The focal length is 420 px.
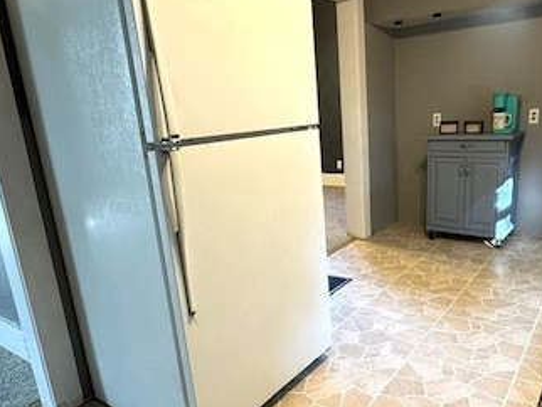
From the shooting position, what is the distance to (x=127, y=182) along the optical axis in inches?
56.9

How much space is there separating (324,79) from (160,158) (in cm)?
523

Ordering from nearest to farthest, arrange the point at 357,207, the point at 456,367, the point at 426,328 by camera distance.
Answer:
the point at 456,367, the point at 426,328, the point at 357,207

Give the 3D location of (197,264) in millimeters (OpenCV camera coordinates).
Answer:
(-234, 211, 1460)

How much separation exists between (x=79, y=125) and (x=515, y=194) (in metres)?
3.55

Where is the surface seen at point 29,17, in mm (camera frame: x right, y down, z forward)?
(-814, -635, 1605)

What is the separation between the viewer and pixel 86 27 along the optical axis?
4.59 ft

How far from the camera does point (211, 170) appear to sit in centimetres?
147

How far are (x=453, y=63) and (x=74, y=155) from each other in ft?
11.2

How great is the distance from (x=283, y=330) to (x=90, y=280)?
81cm

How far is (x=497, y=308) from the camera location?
2416mm

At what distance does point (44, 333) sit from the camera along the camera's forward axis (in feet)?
6.13

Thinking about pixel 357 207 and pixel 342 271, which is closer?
pixel 342 271

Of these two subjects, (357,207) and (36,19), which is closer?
(36,19)

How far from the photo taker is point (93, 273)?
175cm

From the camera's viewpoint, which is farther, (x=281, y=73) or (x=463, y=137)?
(x=463, y=137)

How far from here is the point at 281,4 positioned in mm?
1680

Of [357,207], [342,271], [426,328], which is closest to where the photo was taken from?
[426,328]

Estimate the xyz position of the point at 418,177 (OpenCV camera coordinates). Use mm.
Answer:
(1546, -262, 4234)

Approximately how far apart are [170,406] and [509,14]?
3.77 metres

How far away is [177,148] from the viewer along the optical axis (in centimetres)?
134

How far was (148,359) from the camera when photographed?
1.61 m

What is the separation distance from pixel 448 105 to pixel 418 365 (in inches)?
108
